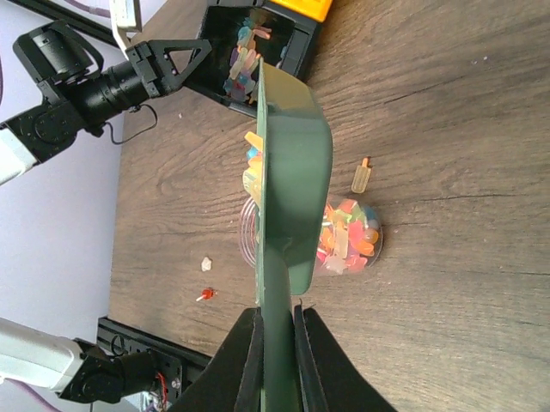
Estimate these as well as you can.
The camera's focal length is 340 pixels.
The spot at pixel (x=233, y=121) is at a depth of 513 mm.
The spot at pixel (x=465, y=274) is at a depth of 268 mm.
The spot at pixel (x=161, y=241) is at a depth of 630 mm.
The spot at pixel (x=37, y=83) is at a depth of 406 mm.
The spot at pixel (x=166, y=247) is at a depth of 614 mm.
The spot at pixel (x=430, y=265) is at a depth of 288 mm.
